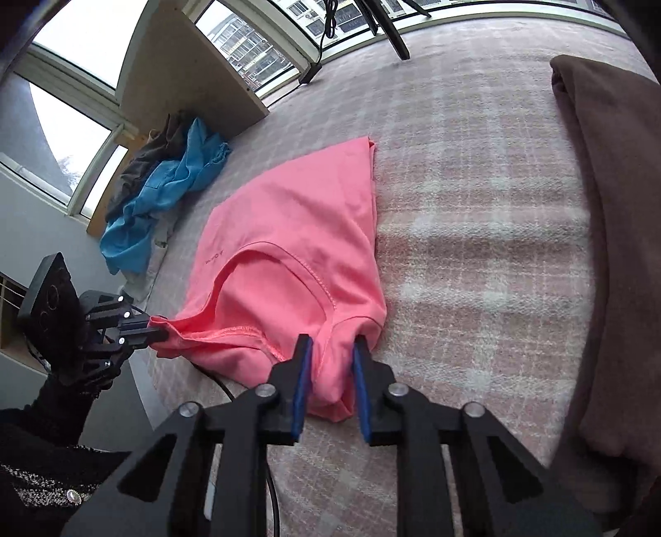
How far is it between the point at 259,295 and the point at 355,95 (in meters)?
0.275

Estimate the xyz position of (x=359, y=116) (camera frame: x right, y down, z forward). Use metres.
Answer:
(0.030, -0.174, 0.237)

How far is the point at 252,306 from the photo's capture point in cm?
16.6

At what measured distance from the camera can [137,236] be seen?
0.461 metres

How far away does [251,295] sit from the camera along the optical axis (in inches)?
6.73

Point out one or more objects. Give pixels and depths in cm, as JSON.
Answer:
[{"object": "wooden board", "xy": [186, 83], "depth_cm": 38.7}]

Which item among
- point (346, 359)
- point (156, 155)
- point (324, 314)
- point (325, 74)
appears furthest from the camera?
point (156, 155)

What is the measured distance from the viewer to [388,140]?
19.6cm

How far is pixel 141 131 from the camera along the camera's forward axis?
0.592 meters

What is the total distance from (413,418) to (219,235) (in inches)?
10.07

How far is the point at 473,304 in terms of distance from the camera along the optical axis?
0.115 m

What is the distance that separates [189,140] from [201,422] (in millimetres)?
593

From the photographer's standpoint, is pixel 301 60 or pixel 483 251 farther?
pixel 301 60

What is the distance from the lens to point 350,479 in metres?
0.115

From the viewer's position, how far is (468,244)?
12.6 centimetres

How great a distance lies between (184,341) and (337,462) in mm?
158

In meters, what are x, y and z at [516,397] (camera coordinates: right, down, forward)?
(0.086, 0.056, 0.086)

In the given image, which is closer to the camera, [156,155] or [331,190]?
[331,190]
